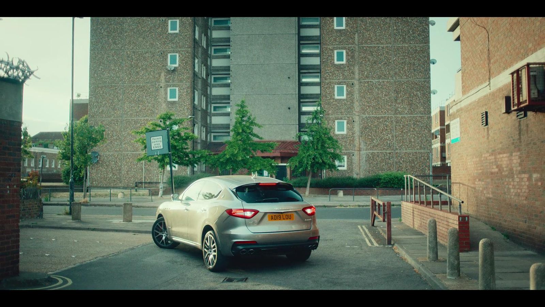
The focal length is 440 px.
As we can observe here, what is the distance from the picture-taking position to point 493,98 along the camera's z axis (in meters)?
10.6

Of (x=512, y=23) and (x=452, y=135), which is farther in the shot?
(x=452, y=135)

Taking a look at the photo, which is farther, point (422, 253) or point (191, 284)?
point (422, 253)

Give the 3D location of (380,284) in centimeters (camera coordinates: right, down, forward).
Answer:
(156, 190, 635)

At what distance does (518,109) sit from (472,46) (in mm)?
4112

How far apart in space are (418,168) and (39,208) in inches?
1307

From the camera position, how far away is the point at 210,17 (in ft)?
176

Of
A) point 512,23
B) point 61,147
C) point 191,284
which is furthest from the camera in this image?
point 61,147

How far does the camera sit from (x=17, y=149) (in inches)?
260

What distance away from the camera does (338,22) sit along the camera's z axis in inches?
1656

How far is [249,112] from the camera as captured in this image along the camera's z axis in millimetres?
34438

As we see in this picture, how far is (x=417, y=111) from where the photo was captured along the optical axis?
41.1m

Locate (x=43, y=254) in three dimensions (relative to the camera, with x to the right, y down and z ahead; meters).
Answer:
(-4.68, 2.05, 8.96)

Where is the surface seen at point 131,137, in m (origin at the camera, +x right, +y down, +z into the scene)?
(-13.69, -1.54, 42.59)

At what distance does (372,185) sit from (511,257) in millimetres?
28713

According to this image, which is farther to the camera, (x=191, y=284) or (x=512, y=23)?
(x=512, y=23)

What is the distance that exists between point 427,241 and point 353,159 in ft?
111

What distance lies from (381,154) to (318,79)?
11.3 meters

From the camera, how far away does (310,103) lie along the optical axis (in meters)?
47.1

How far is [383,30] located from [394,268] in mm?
37942

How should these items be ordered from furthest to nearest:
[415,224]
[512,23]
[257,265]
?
[415,224] → [512,23] → [257,265]

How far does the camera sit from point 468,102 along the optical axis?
40.7 feet

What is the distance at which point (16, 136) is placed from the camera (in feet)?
21.6
